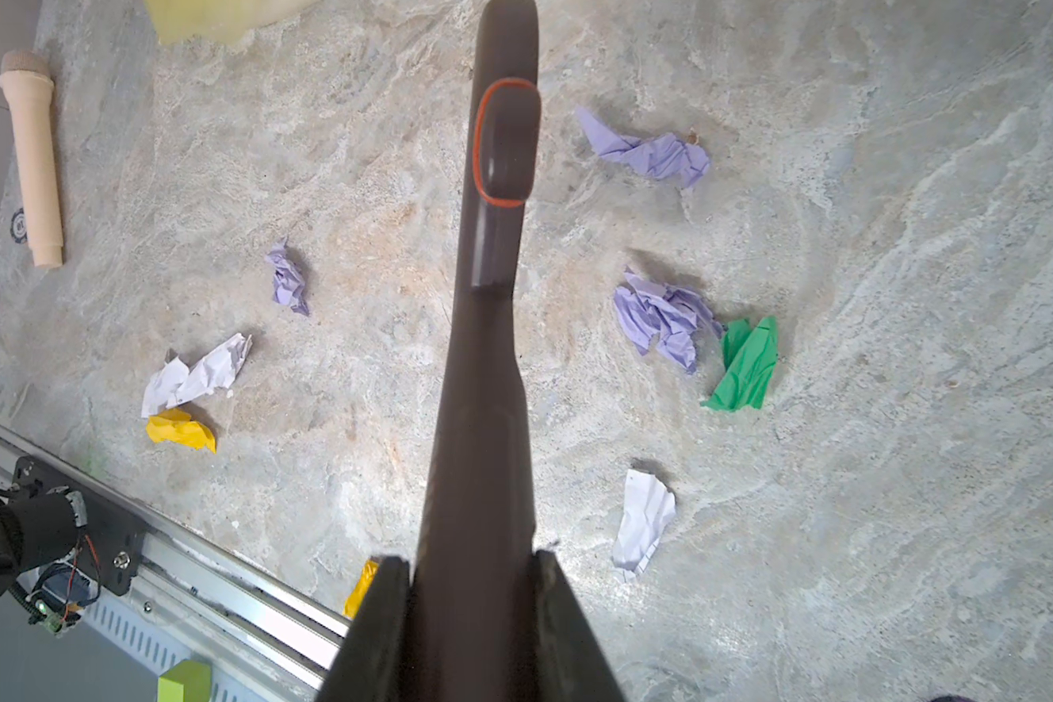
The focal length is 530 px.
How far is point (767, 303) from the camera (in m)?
0.344
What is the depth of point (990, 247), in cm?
30.4
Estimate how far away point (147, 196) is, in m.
0.565
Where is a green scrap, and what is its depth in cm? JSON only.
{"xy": [748, 345], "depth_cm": 32.2}
